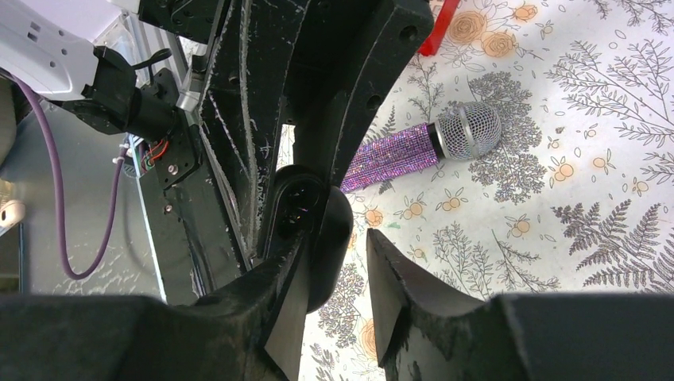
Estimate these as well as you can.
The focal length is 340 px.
Checking the spot at pixel (x=605, y=359) against the spot at pixel (x=590, y=259), the one with less depth is the spot at pixel (x=605, y=359).
The segment joining the spot at pixel (x=243, y=107) and the spot at pixel (x=26, y=125) has a length of 83.7 centimeters.
In this photo, of the spot at pixel (x=26, y=125) and the spot at pixel (x=60, y=98), the one closer to the camera is the spot at pixel (x=60, y=98).
The camera is separated from the spot at pixel (x=243, y=107) by 13.3 centimeters.
The distance from the camera to the spot at pixel (x=354, y=256) is 35.3 centimeters.
